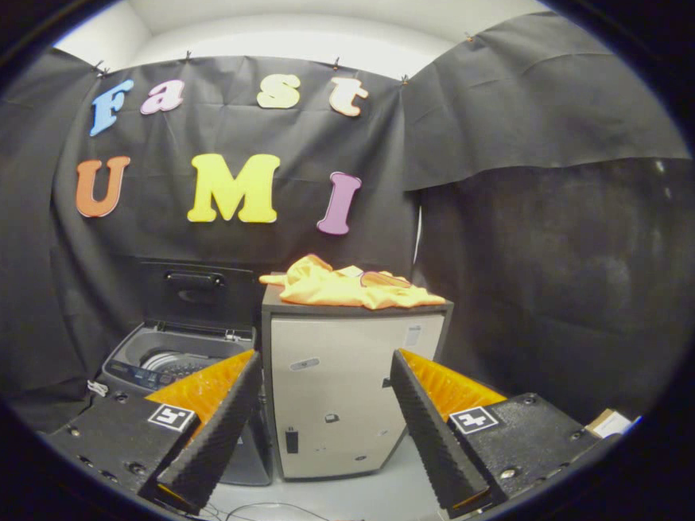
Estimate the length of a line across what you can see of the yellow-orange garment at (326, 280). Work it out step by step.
True size: about 37.3 cm
Opposite edges: (263, 276), (422, 288)
Size in pixels = sqrt((422 - 263)^2 + (288 - 276)^2) = 159 px
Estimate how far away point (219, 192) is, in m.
0.920
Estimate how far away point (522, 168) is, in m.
0.560
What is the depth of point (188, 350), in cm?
66.1
